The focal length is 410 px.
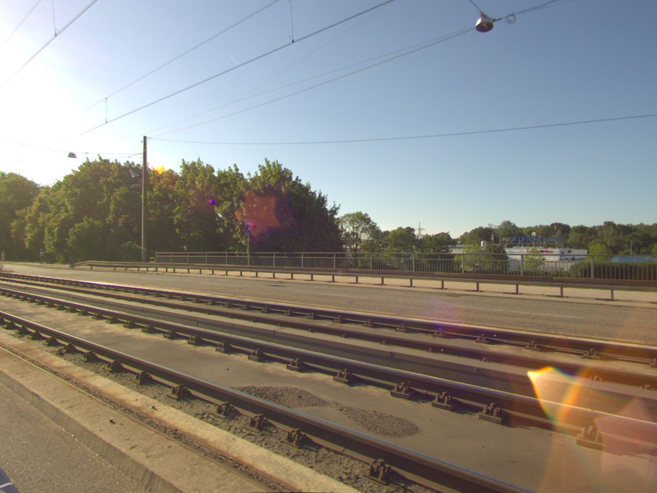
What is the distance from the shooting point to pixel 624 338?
6.71 metres

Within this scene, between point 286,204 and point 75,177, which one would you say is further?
point 75,177

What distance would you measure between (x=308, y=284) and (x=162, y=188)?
24.8m

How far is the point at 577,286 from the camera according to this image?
44.7 feet

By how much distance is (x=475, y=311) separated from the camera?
34.8ft

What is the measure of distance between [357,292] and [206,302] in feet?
20.7

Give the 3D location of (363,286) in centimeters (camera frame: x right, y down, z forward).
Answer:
(149, 167, 1792)

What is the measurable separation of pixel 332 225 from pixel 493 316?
25.3m

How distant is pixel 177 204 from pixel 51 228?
23.7 metres

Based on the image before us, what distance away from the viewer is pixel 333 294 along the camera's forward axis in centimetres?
1456

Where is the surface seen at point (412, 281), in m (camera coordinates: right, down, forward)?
(3.47, 1.41, 17.42)

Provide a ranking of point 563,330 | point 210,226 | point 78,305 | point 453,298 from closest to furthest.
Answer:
point 563,330, point 78,305, point 453,298, point 210,226

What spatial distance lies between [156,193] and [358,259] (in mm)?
28973

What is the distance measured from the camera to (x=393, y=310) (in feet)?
34.0

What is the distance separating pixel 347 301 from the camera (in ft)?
40.1

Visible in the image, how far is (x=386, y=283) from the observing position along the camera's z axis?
1896 centimetres

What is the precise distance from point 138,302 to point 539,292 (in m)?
13.4

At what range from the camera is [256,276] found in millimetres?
24528

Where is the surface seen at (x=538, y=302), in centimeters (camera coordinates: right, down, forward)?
(629, 165, 1291)

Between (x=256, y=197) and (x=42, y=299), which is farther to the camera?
(x=256, y=197)

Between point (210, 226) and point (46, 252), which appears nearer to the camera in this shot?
point (210, 226)

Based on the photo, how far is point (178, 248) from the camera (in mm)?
37338

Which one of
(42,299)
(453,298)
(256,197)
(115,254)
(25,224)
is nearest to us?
(42,299)
